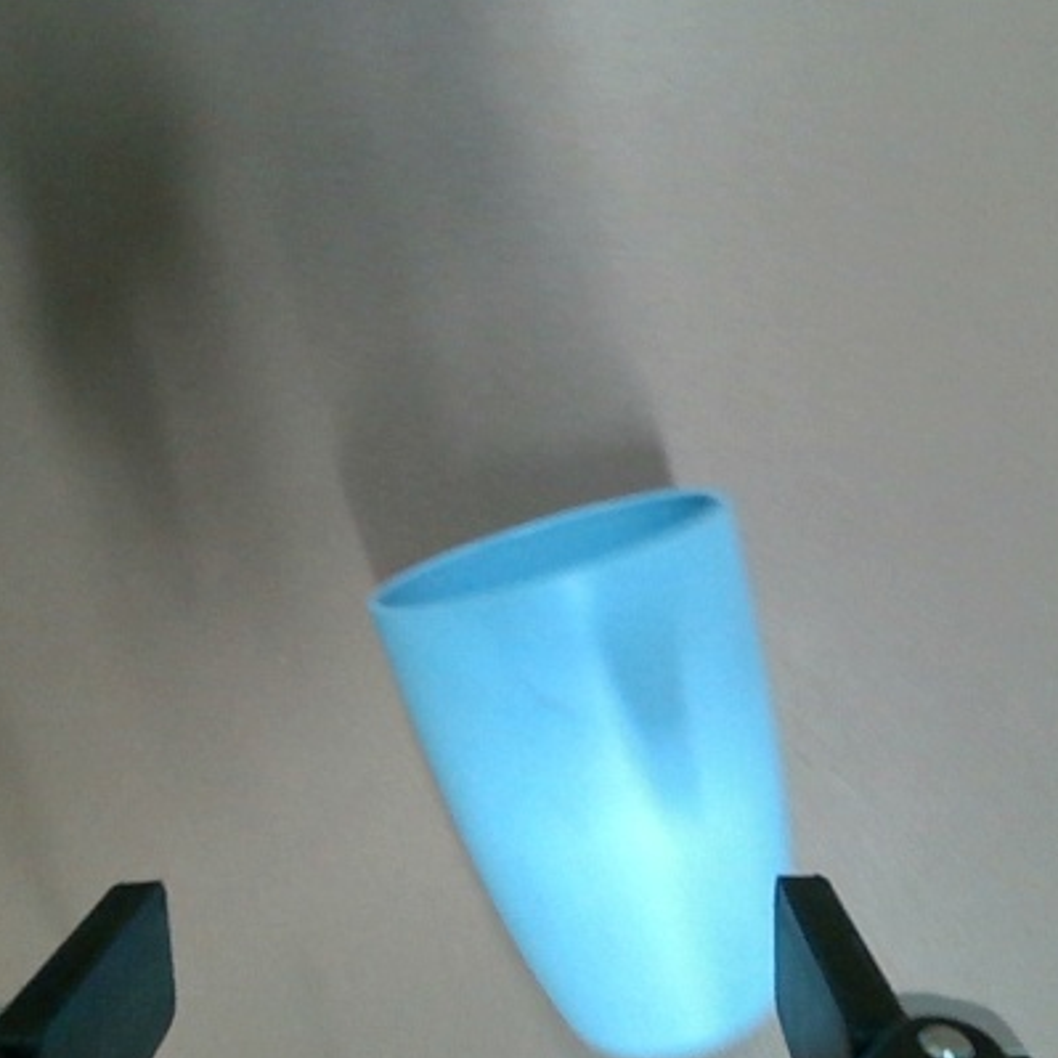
> Can you tell whether the light-blue cup is broader than 14 centimetres? (yes/no)
No
> The light-blue cup — real length, in cm? Answer in a sentence.
That's around 12.3 centimetres.
> Estimate the camera's range to the light-blue cup. I need it in cm. Tell me briefly.
19.9 centimetres from the camera.
